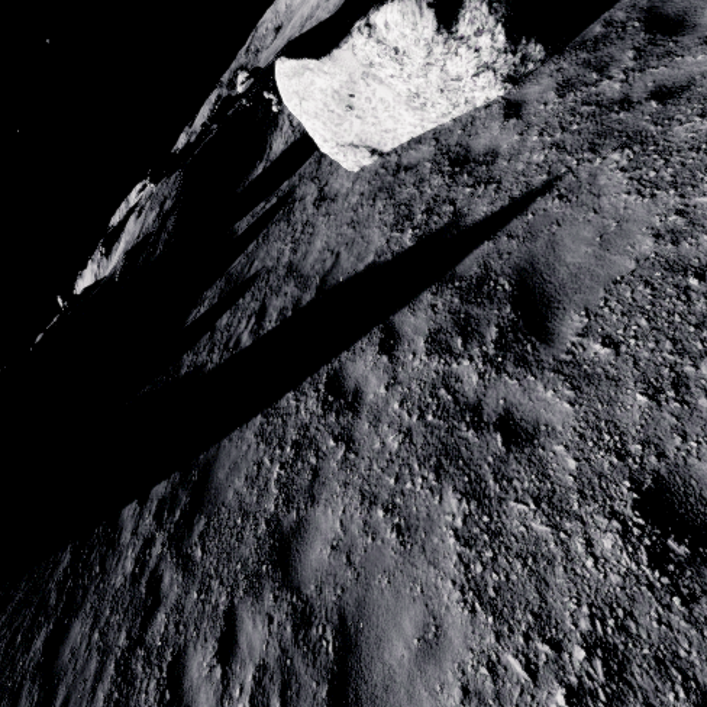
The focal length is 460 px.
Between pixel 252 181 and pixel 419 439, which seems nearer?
pixel 419 439

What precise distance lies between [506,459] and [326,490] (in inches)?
89.7

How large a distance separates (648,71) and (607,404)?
14.0 ft

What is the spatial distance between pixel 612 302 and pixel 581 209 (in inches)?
53.6

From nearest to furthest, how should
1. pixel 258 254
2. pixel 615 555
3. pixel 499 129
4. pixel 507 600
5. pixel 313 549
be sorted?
pixel 615 555
pixel 507 600
pixel 313 549
pixel 499 129
pixel 258 254

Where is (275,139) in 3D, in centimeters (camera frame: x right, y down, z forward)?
(-300, -821, 1709)

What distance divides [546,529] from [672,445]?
109 centimetres

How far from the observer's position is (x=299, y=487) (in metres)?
6.06

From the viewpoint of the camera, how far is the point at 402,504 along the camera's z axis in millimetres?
4843

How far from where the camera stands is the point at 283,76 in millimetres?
8343

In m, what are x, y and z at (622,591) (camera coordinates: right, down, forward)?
(1.76, 1.56, 3.32)

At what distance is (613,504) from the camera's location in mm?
3591

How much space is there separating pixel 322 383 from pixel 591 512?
156 inches

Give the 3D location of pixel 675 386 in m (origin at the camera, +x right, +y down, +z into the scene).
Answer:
(2.39, 0.23, 3.68)

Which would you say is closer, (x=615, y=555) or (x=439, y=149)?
(x=615, y=555)

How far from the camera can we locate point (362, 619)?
4.51 meters

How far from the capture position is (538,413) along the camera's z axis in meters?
4.33

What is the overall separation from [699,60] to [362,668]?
699cm

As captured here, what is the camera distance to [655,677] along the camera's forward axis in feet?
9.90

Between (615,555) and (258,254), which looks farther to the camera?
(258,254)

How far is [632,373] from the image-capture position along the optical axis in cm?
394

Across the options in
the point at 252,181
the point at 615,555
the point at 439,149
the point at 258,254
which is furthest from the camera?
the point at 252,181

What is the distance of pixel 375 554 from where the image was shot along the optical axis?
477 cm
